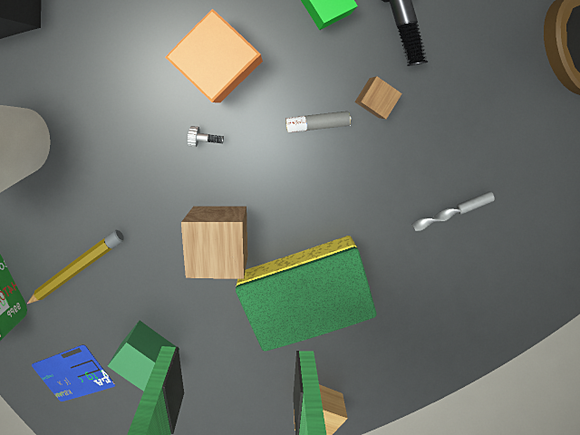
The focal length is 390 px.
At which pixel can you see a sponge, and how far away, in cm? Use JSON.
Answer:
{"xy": [306, 294], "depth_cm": 27.1}

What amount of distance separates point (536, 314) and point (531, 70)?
227mm

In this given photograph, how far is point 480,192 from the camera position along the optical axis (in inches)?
11.28

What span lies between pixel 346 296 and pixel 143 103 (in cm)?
20.2

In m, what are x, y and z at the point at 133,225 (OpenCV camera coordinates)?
(-0.121, 0.006, 0.284)

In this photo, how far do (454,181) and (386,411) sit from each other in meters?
0.232

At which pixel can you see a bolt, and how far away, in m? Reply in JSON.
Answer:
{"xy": [202, 137], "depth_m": 0.257}

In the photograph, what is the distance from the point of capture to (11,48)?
0.237 metres

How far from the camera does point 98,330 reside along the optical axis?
12.22 inches

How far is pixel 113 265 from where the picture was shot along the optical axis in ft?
0.961

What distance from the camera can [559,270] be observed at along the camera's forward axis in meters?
0.312

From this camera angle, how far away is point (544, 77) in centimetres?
26.1

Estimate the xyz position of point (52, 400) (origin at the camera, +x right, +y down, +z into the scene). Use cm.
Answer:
(-25.8, 20.3, 33.7)

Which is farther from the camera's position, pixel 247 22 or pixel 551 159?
pixel 551 159

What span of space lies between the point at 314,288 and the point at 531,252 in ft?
0.672

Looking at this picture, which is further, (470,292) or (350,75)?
(470,292)

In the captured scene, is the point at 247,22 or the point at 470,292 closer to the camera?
the point at 247,22

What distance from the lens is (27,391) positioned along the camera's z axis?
0.334 m

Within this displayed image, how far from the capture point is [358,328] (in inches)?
12.46

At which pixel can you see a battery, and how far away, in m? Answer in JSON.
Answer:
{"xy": [318, 121], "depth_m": 0.257}

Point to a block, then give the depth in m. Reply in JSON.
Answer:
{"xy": [215, 242], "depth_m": 0.248}
